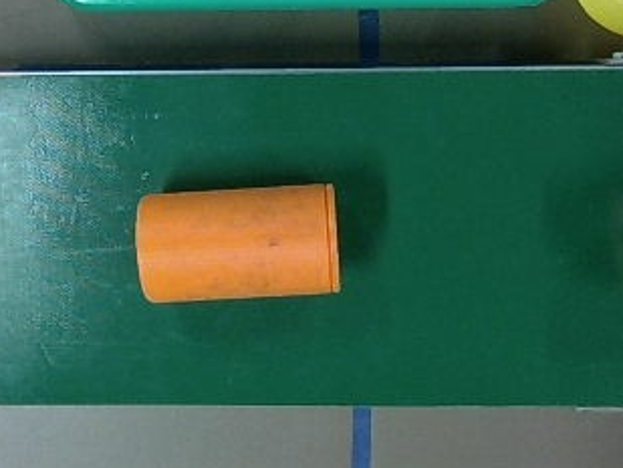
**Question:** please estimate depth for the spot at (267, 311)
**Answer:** It's about 41.8 cm away.

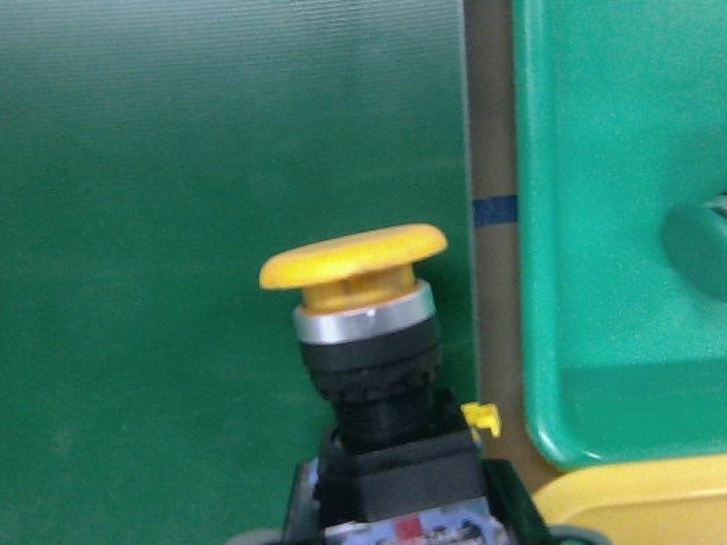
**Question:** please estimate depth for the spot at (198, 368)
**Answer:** It's about 15.9 cm away.

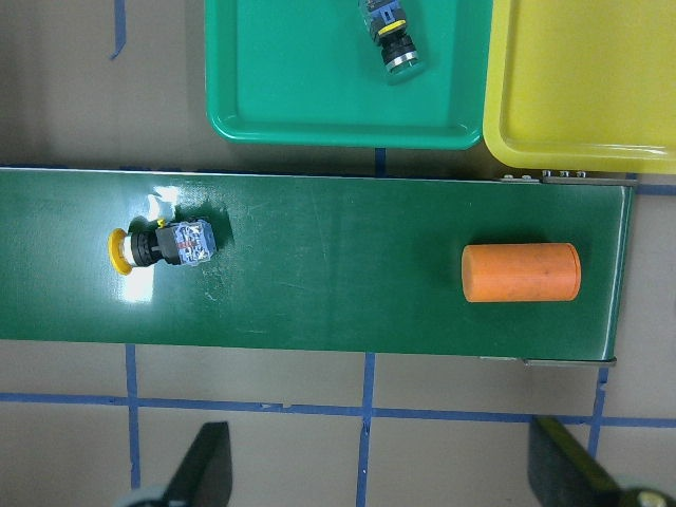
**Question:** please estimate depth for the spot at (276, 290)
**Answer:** It's about 42.0 cm away.

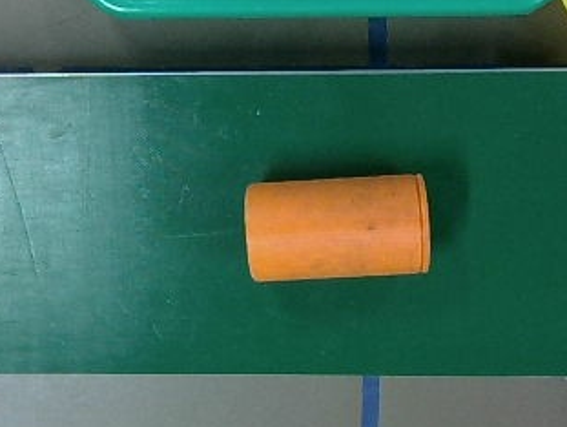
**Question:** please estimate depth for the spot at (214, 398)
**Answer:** It's about 50.3 cm away.

